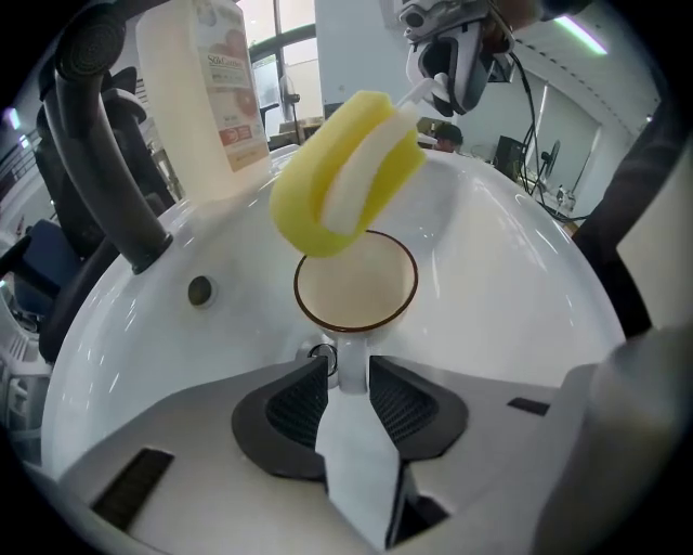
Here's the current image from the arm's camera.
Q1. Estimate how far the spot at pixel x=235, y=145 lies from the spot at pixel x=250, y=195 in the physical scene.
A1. 4.8 cm

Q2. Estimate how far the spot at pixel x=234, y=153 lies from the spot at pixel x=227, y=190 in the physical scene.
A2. 3.3 cm

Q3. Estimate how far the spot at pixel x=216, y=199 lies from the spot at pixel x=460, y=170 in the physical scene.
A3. 31.5 cm

